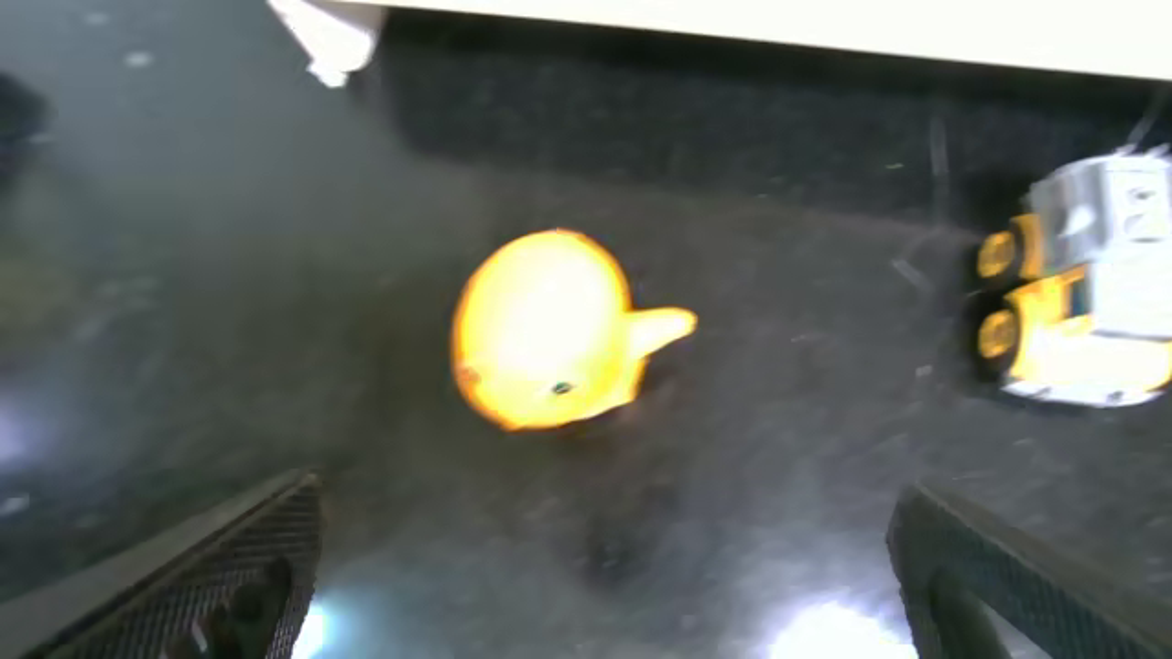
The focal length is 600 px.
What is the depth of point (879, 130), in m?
0.34
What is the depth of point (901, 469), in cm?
28.9
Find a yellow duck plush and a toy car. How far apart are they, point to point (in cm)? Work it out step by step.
Yellow duck plush: at (555, 341), depth ≈ 19.3 cm
Toy car: at (1075, 335), depth ≈ 25.3 cm
Gap across the image ≈ 22.2 cm
Depth gap = 25.3 - 19.3 = 6.0 cm
Distance = √(gap across the image² + depth gap²) = √(22.2² + 6.0²) = 23.0 cm
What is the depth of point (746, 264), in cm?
33.3
